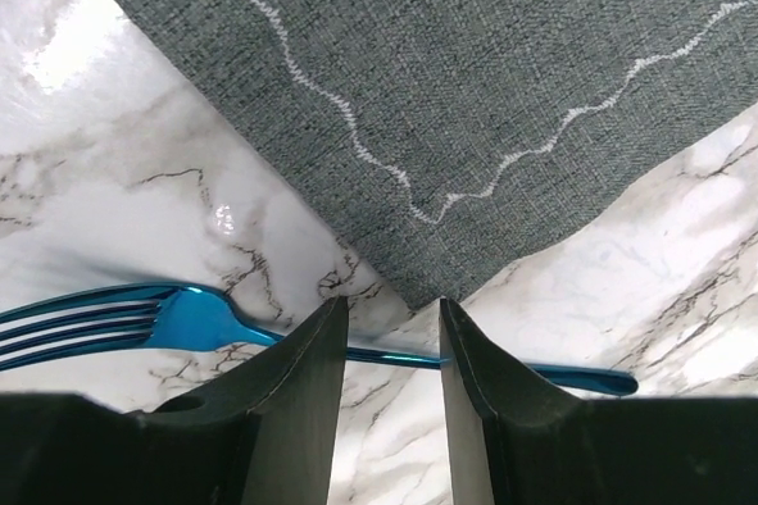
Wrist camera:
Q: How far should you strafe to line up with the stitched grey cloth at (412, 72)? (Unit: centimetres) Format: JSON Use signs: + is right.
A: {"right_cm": 0.6}
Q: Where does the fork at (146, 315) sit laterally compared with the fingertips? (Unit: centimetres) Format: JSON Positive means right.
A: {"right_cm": -6.6}
